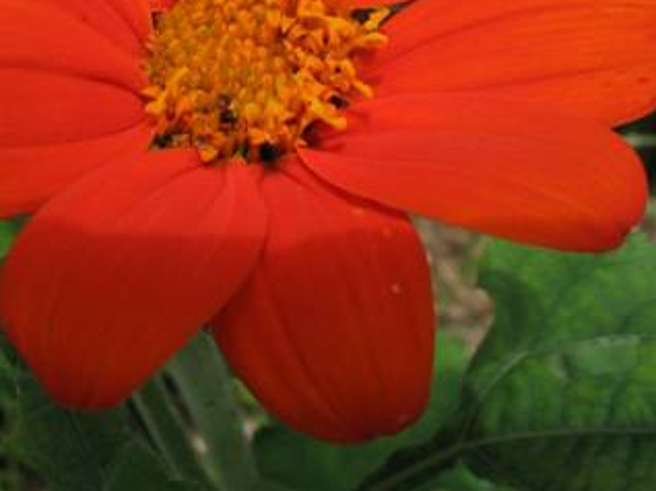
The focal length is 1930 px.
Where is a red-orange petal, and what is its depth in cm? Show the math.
Position in the image: (489, 168)
Edge pixels: (300, 151), (646, 197)
Apparent size = √((646 − 300)² + (197 − 151)²) = 349 px
Actual size ≈ 2.6 cm
Depth = focal length × actual size / apparent size = 1930 × 2.6 / 349 = 14.4 cm
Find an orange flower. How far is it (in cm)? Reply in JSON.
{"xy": [248, 83], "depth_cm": 16.2}
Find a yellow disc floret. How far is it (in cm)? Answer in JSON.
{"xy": [258, 54], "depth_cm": 16.5}
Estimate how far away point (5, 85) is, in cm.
14.7
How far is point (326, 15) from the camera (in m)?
0.17
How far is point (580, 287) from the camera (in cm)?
19.3
